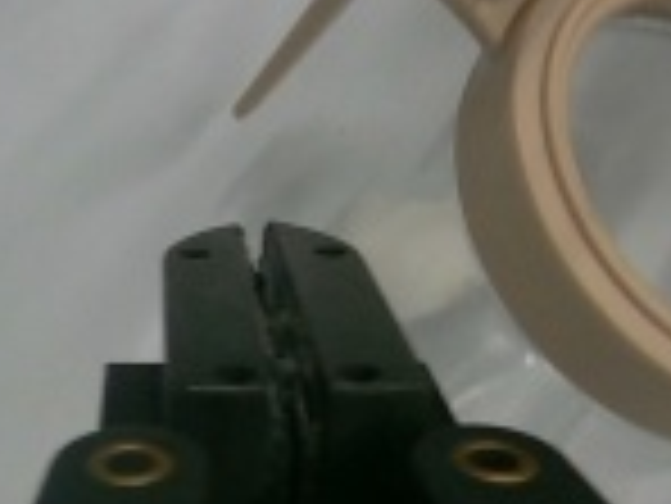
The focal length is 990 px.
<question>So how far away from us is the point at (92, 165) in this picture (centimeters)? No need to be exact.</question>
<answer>22 cm</answer>
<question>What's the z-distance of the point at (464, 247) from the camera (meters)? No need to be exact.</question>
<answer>0.25 m</answer>
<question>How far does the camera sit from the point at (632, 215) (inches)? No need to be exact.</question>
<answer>11 in</answer>
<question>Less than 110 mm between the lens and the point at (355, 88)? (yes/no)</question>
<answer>no</answer>
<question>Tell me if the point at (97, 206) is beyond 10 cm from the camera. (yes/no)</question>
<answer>yes</answer>
